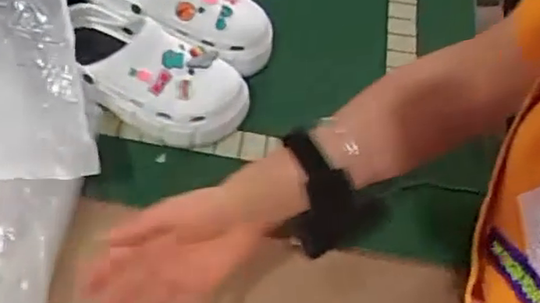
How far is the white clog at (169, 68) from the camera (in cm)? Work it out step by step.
Endpoints: (69, 10), (248, 112)
Physical size ≈ 25.0 cm
Apparent size = √((248 - 69)² + (112 - 10)²) = 206 px
Focal length ≈ 610 px
Depth = focal length · physical size / apparent size = 610 · 25.0 / 206 = 74.0 cm
